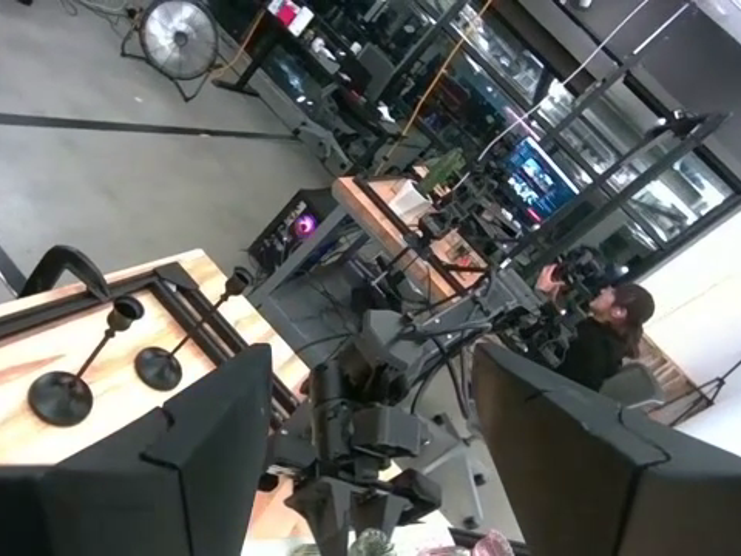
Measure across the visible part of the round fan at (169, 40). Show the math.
Actual size ≈ 54.8 cm
Edge pixels: (141, 40), (216, 40)
Apparent size = 216 - 141 = 75 px
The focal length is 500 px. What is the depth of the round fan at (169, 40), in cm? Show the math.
Distance = focal length × actual size / apparent size = 500 × 54.8 / 75 = 365.3 cm
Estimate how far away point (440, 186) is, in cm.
236.9
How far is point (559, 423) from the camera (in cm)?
7.3
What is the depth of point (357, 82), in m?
4.506
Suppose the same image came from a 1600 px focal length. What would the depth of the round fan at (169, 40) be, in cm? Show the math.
Distance = focal length × actual size / apparent size = 1600 × 54.8 / 75 = 1169.1 cm
